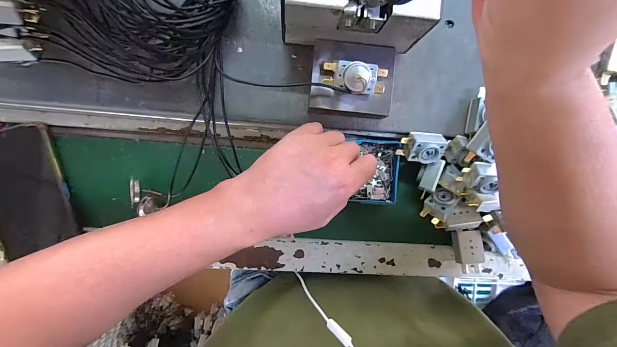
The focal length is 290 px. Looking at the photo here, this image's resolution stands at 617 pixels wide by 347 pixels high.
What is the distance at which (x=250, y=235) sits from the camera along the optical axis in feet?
0.739

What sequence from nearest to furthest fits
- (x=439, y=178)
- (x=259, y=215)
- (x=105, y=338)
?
(x=259, y=215) < (x=439, y=178) < (x=105, y=338)

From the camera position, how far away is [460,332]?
0.306 metres

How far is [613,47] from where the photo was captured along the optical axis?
11.48 inches

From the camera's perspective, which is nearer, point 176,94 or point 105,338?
point 176,94

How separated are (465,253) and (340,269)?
0.145m

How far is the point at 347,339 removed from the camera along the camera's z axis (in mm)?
234

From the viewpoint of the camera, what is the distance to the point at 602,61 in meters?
0.297

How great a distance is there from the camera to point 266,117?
31.0 centimetres

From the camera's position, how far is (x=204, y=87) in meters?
0.290

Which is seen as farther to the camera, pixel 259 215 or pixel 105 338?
pixel 105 338

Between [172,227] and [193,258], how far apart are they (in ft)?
0.091

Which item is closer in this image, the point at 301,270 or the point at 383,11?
the point at 383,11

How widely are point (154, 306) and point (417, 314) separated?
865mm

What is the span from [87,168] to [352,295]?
1.120 feet

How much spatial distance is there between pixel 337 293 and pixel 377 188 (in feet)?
0.472

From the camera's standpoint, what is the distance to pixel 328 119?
311 millimetres

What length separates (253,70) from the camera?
0.297m

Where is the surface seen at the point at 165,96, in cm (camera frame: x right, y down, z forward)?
(-14.3, -7.8, 29.3)

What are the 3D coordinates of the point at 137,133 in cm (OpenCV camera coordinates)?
(-19.0, -4.4, 32.4)

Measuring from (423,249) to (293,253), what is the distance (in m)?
0.157

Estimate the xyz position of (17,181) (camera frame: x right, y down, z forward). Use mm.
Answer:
(-320, 9, 321)

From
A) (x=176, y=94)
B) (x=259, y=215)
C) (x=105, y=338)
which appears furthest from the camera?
(x=105, y=338)
